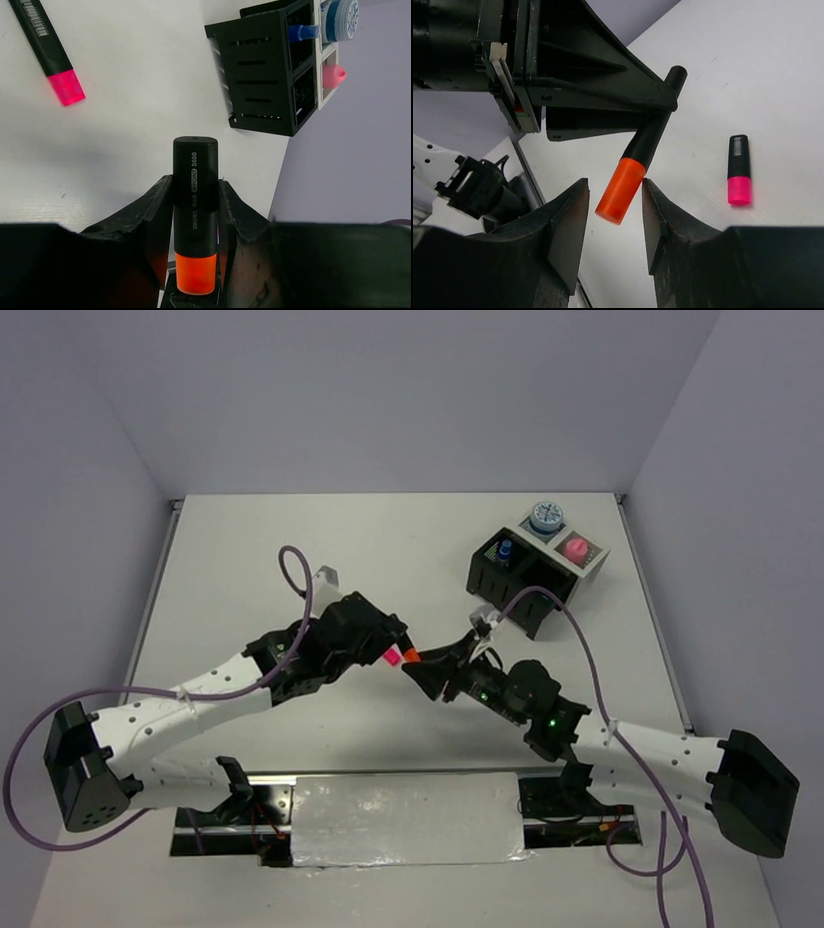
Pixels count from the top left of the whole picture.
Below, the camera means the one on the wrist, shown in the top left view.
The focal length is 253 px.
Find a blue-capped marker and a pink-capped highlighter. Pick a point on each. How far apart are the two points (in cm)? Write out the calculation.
Blue-capped marker: at (301, 32), depth: about 35.3 cm
Pink-capped highlighter: at (48, 48), depth: about 23.9 cm
Gap in the image plane: about 29.4 cm
Depth gap = 35.3 - 23.9 = 11.4 cm
Distance = sqrt(gap in the image plane^2 + depth gap^2) = sqrt(29.4^2 + 11.4^2) = 31.5 cm
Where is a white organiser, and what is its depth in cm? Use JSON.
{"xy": [326, 95], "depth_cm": 48.7}
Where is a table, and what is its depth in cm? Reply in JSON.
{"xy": [140, 115], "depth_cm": 34.3}
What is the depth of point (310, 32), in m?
0.347
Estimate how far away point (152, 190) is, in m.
0.121
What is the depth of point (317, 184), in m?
0.675
